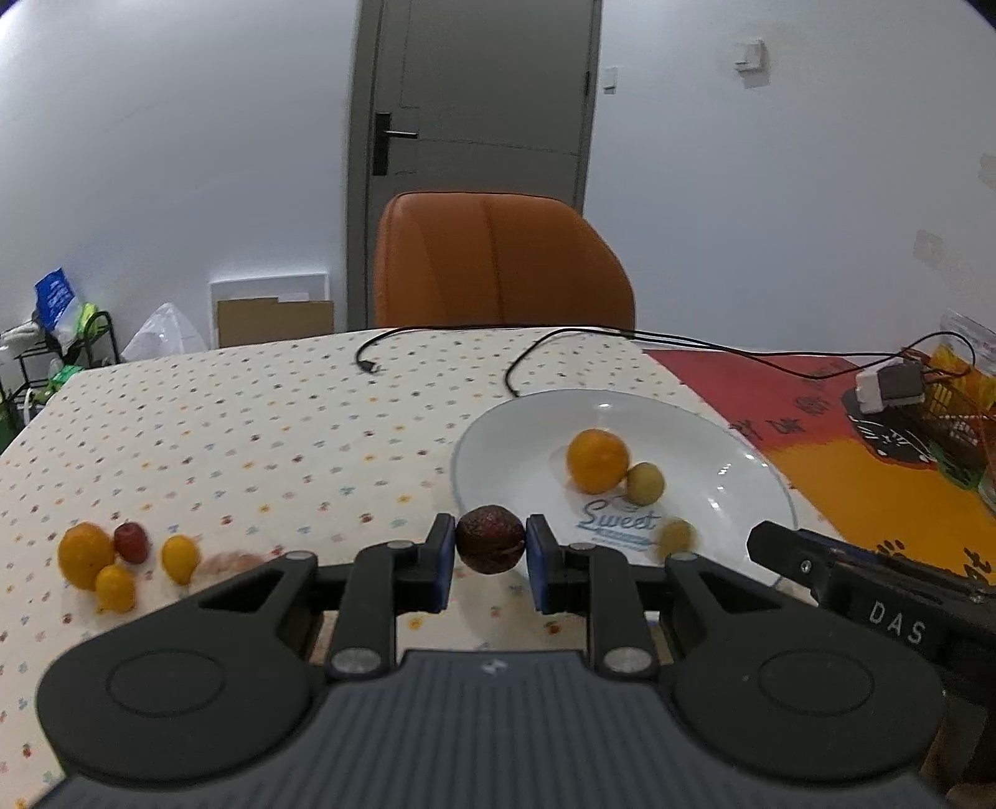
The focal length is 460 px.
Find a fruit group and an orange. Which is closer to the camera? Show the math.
Fruit group: at (181, 554), depth ≈ 19.5 cm
Orange: at (596, 453), depth ≈ 27.8 cm
Depths: 19.5 < 27.8
Closer: fruit group
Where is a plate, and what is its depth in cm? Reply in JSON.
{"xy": [724, 487], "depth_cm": 28.3}
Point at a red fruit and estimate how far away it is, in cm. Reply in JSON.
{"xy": [129, 534], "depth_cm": 19.6}
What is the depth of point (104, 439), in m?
0.293
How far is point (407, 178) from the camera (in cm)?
145.3
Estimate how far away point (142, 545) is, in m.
0.202
